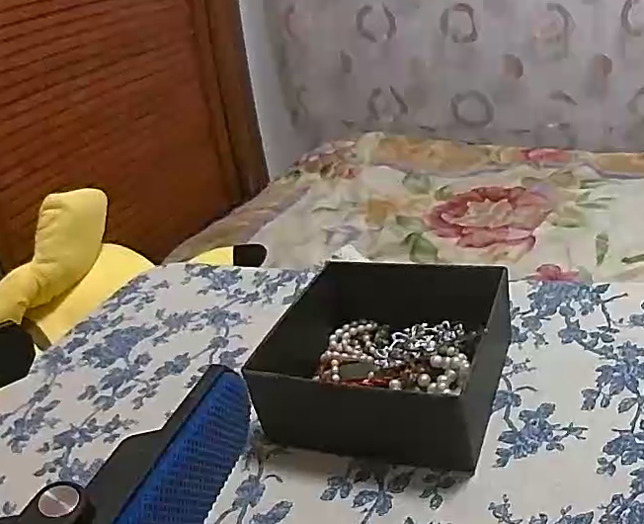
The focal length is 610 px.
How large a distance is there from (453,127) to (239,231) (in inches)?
49.69

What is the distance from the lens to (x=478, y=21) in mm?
1990

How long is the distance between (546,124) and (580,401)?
1942 mm

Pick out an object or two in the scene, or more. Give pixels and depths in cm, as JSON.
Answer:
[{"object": "jewelry", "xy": [401, 355], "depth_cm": 38.2}, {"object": "box", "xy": [371, 420], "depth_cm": 31.2}]

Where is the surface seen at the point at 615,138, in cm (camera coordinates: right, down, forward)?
(104.3, -44.0, 196.9)

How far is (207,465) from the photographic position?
0.102m

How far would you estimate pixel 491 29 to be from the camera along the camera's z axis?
198.1 cm

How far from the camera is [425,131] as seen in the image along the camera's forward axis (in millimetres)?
2280

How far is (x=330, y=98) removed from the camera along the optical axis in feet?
7.827

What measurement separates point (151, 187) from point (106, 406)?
3.034 feet

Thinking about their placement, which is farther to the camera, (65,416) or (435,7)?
(435,7)

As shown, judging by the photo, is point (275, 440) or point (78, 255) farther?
point (78, 255)

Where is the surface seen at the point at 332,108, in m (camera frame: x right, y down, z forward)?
(0.029, -0.610, 2.402)

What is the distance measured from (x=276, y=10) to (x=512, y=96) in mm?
1008

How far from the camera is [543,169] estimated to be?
1.348 metres

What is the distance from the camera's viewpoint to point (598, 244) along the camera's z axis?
1.020m

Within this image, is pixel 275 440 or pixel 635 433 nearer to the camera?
pixel 635 433

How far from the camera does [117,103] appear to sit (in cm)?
117.4
